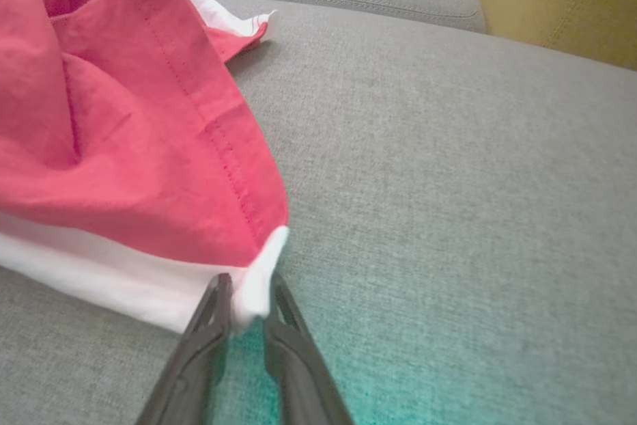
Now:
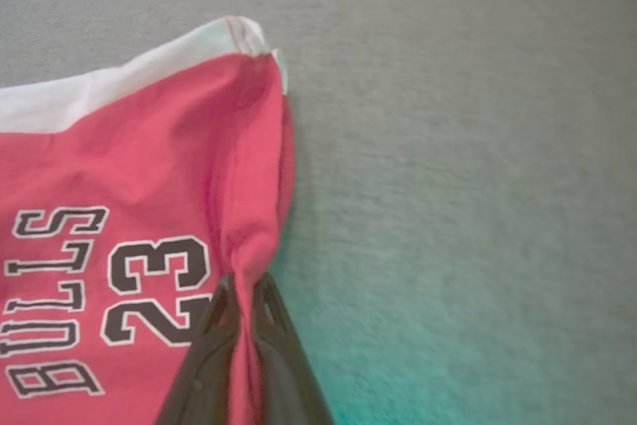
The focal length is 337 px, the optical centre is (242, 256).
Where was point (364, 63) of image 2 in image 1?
[452, 46]
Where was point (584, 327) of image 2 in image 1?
[614, 162]
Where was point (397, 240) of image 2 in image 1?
[494, 108]
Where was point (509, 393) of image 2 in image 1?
[579, 178]
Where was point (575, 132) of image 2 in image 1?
[586, 94]
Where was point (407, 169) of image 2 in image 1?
[492, 85]
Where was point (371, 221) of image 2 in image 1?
[475, 99]
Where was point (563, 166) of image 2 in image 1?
[583, 103]
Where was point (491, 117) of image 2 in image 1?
[536, 78]
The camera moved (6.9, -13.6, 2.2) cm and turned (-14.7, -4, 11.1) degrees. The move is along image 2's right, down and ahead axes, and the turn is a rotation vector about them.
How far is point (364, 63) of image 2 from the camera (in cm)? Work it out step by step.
In image 1: (452, 46)
Lens distortion: small
Corrected for the turn = (452, 46) rotated by (14.7, 4, -11.1) degrees = (479, -174)
Disparity in y = -174 − 63 = -237 px
Pixels from centre = -174 − 256 = -430 px
Depth = (focal length × move down − pixels from centre × move ahead) / disparity = (337 × (-13.6) − (-430) × 2.2) / (-237) = (-4583.2 − (-946)) / (-237) = -3637.2 / (-237) = 15.3 cm
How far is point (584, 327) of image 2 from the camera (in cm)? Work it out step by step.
In image 1: (614, 162)
Lens distortion: too large to triangulate
Depth ≈ 9.8 cm
